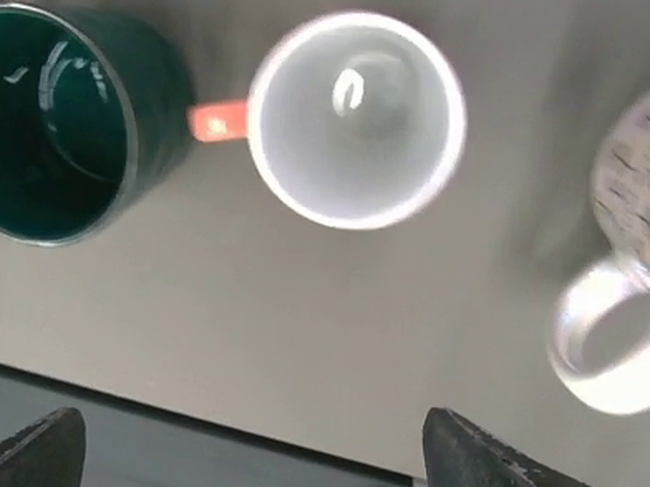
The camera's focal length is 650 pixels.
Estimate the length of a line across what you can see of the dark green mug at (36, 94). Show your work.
Physical size ≈ 8.8 cm
Edges: (4, 232), (57, 10)
Size in pixels = sqrt((57 - 4)^2 + (232 - 10)^2) = 228 px
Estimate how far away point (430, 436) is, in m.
0.143
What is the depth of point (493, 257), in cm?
30.8
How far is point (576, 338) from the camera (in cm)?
27.3
